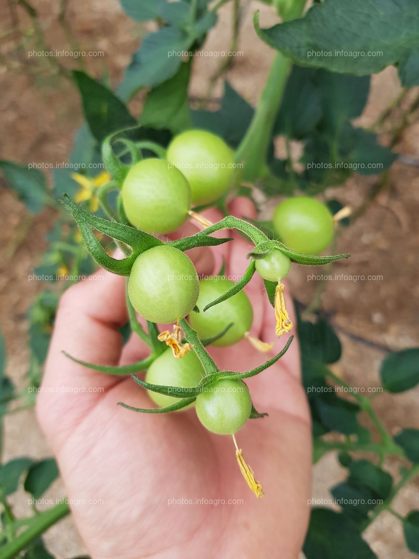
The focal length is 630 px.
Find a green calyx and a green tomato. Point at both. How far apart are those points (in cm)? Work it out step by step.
Green calyx: pixel (205, 380), depth ≈ 19.9 cm
Green tomato: pixel (163, 284), depth ≈ 18.2 cm
Difference across the image ≈ 3.3 cm
Depth difference = 19.9 - 18.2 = 1.7 cm
Distance = √(difference across the image² + depth difference²) = √(3.3² + 1.7²) = 3.7 cm
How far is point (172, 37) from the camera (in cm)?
27.6
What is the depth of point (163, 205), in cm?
21.7
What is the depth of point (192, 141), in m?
0.254
